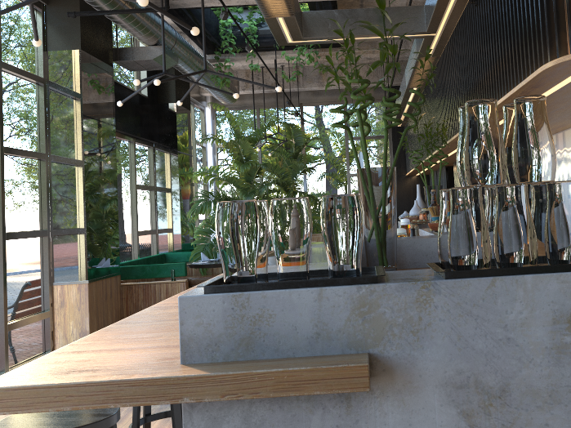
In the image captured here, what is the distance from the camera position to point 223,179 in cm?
1233

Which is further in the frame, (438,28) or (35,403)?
(438,28)

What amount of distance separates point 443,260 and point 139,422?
2770 mm

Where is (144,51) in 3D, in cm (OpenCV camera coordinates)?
(-171, -199, 902)

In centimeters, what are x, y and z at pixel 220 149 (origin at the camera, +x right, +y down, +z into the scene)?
(-142, -145, 1634)

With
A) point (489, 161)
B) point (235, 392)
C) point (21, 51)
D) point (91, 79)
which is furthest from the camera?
point (91, 79)

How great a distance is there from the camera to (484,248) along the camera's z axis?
1671 millimetres

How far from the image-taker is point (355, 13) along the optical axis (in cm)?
387

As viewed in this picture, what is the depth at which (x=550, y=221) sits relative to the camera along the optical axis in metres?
1.66

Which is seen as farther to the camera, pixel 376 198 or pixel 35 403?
pixel 376 198

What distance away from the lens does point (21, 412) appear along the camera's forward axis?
1.61 meters

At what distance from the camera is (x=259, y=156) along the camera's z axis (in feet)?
53.1

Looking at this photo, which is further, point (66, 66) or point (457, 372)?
point (66, 66)

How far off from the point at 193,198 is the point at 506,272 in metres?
10.8

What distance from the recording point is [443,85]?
8140mm

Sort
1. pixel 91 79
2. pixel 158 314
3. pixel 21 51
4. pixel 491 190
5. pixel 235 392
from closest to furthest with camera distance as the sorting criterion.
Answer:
pixel 235 392 < pixel 491 190 < pixel 158 314 < pixel 21 51 < pixel 91 79

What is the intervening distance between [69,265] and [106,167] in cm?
129

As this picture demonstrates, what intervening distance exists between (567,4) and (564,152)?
12.7 ft

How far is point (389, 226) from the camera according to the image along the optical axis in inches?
138

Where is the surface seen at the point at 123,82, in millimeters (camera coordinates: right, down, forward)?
(-2309, -1908, 10697)

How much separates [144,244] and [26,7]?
183 inches

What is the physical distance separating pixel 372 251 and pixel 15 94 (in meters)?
5.29

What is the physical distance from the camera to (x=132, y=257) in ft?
36.3
